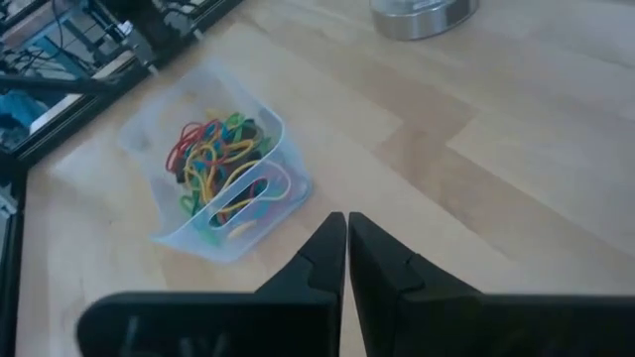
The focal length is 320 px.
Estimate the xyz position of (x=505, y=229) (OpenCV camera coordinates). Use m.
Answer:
(0.136, 0.037, 0.230)

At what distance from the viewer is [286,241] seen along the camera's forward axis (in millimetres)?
294

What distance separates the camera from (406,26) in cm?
36.5

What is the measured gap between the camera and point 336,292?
0.201 feet

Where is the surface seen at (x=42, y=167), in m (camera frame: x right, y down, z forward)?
(-0.487, -0.018, 0.569)

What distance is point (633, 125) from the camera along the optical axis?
0.23m

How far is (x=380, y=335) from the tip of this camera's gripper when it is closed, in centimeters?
3.9

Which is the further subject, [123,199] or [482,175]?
[123,199]

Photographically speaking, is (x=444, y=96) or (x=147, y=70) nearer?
(x=444, y=96)

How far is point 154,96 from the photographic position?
1.801 feet

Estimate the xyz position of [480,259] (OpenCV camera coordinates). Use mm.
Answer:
(116, 58, 225)

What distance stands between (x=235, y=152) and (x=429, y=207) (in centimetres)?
19.9

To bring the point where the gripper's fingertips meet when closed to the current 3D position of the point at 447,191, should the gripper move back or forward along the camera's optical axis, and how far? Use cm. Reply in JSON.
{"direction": "forward", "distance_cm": 15.2}

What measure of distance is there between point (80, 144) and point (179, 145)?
1.039 ft

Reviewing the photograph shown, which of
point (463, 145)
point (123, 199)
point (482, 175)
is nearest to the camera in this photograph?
point (482, 175)

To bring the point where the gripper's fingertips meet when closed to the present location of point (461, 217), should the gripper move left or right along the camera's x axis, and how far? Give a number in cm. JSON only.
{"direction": "right", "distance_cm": 10.1}

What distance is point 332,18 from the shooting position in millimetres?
472

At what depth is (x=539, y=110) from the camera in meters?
0.27

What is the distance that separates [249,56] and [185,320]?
0.52 meters

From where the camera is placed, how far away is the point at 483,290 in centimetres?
21.5

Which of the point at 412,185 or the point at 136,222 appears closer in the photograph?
the point at 412,185

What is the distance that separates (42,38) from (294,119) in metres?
1.91

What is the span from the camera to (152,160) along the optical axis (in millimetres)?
447

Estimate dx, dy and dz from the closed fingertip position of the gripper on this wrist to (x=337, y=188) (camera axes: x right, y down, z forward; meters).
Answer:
(0.010, -0.008, 0.195)

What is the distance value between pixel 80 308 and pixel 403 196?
358mm

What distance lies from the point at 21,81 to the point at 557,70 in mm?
736

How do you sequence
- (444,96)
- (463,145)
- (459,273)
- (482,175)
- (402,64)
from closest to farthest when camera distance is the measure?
(459,273), (482,175), (463,145), (444,96), (402,64)
